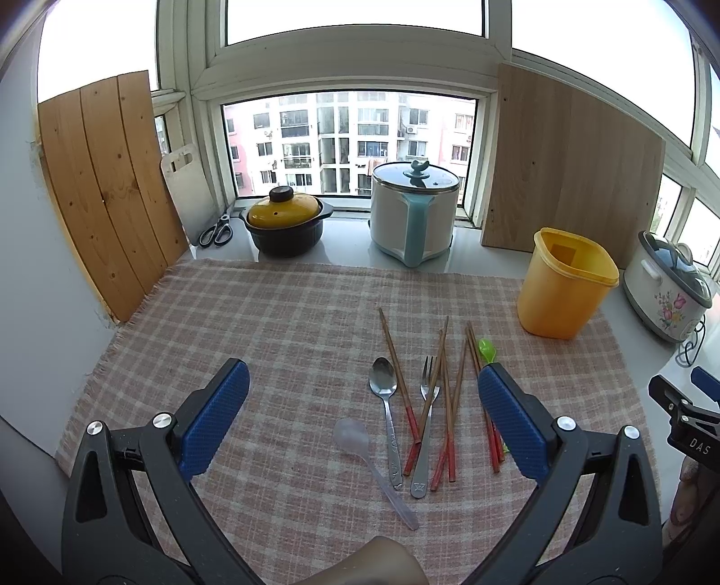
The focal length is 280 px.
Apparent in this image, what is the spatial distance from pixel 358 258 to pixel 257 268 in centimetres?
19.9

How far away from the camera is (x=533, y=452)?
0.061 metres

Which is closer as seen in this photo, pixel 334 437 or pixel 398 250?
pixel 334 437

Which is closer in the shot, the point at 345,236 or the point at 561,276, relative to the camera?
the point at 561,276

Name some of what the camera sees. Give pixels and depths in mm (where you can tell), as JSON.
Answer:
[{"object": "checked cloth", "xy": [270, 324], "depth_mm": 404}, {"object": "white cooker", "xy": [414, 212], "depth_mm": 419}, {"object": "yellow-lidded pot", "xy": [286, 223], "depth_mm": 486}, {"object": "metal spoon", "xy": [386, 405], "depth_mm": 305}, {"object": "clear plastic spoon", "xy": [360, 450]}, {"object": "fork", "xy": [425, 428], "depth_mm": 279}]

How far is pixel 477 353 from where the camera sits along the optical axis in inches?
14.01

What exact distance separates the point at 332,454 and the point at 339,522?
8.0 cm

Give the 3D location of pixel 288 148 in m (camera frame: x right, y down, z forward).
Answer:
(-0.186, -0.346, 0.631)

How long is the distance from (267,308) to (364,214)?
1.188 feet

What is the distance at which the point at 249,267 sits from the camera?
0.512m

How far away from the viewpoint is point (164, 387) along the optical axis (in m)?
0.303

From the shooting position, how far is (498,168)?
48.3 cm

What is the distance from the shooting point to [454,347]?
37.1 centimetres

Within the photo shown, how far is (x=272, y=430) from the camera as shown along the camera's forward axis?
10.96 inches

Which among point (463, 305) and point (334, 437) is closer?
point (334, 437)

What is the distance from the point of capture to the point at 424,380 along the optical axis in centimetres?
33.0

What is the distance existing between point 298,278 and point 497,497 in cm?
45.3

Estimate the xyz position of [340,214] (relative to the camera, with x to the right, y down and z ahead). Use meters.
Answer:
(-0.051, -0.173, 0.676)
